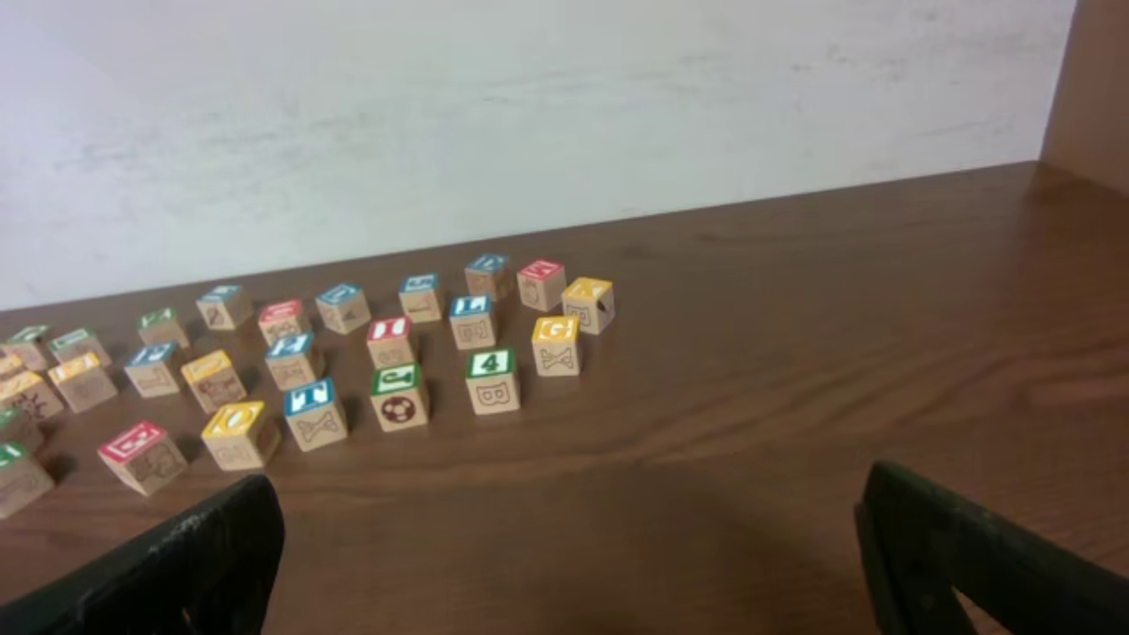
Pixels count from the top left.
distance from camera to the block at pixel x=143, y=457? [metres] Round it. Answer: 0.34 meters
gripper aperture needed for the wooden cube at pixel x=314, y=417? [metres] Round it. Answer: 0.03 meters
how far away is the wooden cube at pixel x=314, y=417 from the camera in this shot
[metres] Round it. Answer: 0.36 meters
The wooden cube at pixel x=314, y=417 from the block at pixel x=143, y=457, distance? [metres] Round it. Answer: 0.10 meters
